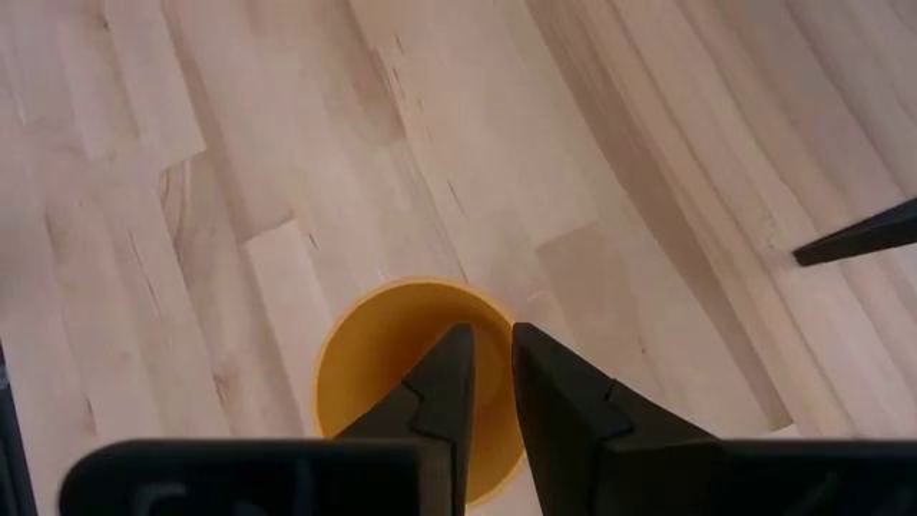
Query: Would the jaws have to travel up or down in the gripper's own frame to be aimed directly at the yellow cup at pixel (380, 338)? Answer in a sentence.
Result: For pointing at the yellow cup at pixel (380, 338), the required vertical shift in the gripper's frame is down.
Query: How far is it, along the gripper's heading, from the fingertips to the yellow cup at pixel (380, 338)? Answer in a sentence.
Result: The yellow cup at pixel (380, 338) lies ahead of the gripper tips, along the gripper axis, by 0.089 meters.
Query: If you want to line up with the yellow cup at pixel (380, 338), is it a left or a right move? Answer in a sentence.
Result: Horizontally, the yellow cup at pixel (380, 338) is offset from the gripper to the left.
